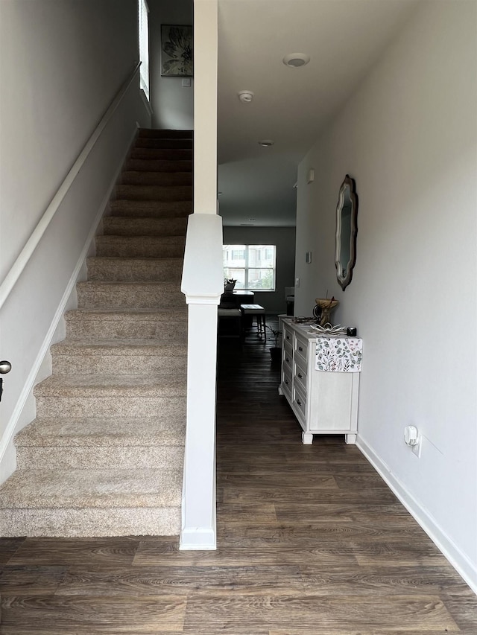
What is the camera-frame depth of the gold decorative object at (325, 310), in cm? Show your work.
Opposite edges: (323, 298), (323, 326)
Actual size across the line of sight ≈ 23.0 cm
Size in pixels = 326 − 298 = 28 px
Focal length ≈ 390 px
Depth = focal length × actual size ÷ size in pixels = 390 × 23.0 ÷ 28 = 320.4 cm
